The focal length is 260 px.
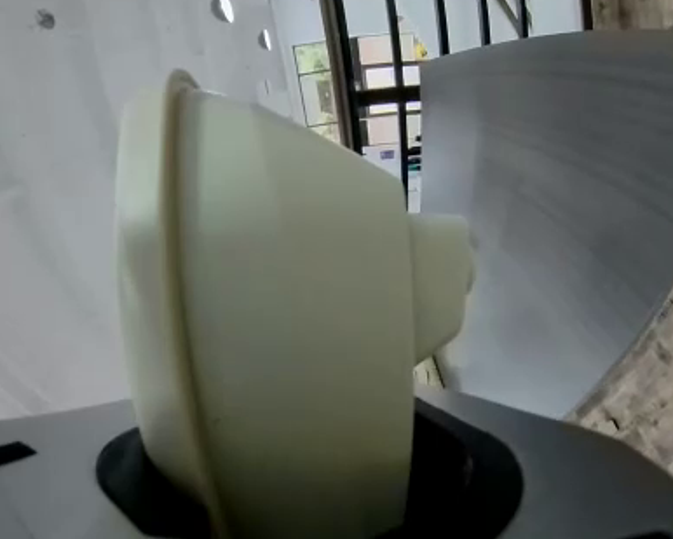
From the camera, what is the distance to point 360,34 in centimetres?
562.7

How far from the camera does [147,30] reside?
8.142ft

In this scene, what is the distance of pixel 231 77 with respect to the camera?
4624 mm

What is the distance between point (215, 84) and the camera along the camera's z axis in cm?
432.5

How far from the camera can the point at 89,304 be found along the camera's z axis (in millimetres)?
2063

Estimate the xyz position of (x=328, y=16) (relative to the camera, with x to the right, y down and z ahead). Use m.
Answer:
(-0.006, -0.855, 0.670)

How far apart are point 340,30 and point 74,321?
10.297 feet

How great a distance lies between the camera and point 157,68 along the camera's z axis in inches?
115.02

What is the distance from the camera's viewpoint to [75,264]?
1.912 m

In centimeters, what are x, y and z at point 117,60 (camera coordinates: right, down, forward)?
(-286.3, -277.3, 216.8)

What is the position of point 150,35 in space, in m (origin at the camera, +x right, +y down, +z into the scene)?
(-2.815, -3.625, 2.580)

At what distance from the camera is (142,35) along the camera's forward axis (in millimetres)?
2423

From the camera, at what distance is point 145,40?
2518 mm
